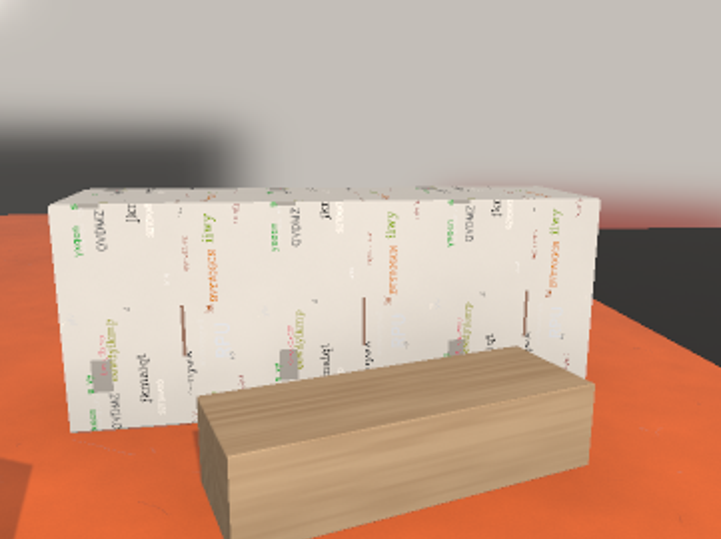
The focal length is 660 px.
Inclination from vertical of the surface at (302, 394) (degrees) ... 90
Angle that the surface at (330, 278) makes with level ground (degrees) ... 90
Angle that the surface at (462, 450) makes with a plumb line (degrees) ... 0
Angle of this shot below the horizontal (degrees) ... 12
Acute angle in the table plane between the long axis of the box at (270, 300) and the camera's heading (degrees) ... 80
